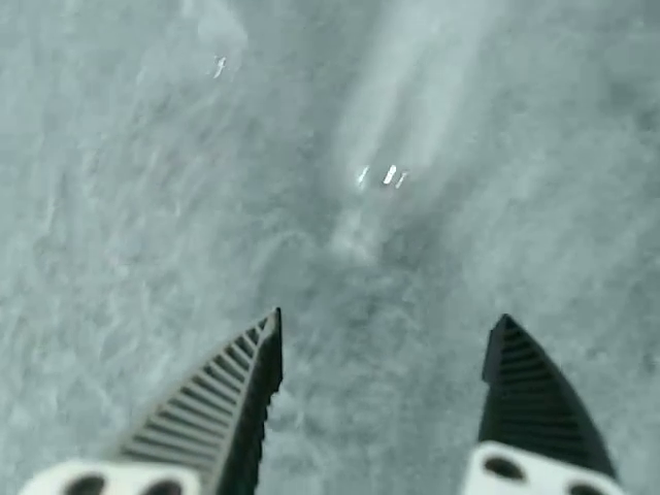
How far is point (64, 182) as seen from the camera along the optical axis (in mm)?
174

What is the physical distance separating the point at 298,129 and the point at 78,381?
0.12 metres

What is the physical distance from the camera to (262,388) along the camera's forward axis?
0.338 feet

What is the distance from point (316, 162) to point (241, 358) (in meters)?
0.08

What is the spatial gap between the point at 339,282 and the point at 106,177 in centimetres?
9.4

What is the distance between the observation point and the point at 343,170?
0.533ft

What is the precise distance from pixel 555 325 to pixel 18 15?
221 mm

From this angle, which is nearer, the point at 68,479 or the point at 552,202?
the point at 68,479

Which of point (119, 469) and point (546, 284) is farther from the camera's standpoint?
point (546, 284)

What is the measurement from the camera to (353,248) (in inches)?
6.24

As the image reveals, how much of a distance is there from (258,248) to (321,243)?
0.074ft

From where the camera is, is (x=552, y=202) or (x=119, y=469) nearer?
(x=119, y=469)

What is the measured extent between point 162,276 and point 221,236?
0.084ft

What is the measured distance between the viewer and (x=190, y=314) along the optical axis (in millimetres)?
166

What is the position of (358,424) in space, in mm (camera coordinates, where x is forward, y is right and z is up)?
(158, 13, -61)

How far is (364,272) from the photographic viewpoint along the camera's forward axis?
158 millimetres

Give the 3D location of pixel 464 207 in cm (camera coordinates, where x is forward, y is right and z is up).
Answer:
(15.5, 4.8, 1.2)

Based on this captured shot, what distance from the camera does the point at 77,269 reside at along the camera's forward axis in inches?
6.73

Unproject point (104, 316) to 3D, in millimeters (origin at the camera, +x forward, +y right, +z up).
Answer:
(169, -78, -26)

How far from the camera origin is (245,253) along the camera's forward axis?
16.5 cm

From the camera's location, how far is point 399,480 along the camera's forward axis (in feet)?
0.52
